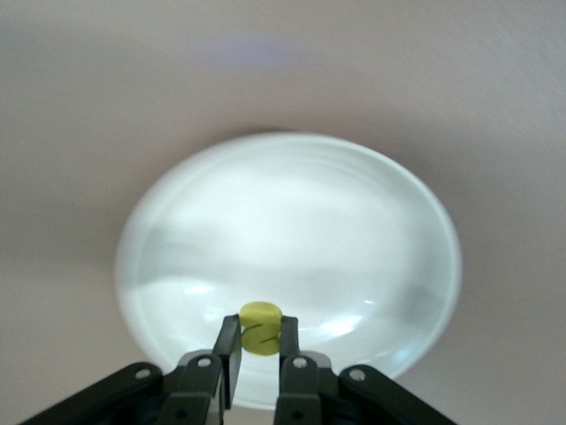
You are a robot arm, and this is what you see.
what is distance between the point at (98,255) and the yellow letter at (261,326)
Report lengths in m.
Roughly 0.130 metres.

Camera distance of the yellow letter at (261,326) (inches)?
Roughly 6.0 inches.

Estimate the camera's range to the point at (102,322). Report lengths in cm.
Roughly 24.1 centimetres.

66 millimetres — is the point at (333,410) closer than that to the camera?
Nope.

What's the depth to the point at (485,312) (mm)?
Roughly 246 millimetres.

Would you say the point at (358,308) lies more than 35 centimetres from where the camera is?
Nope.

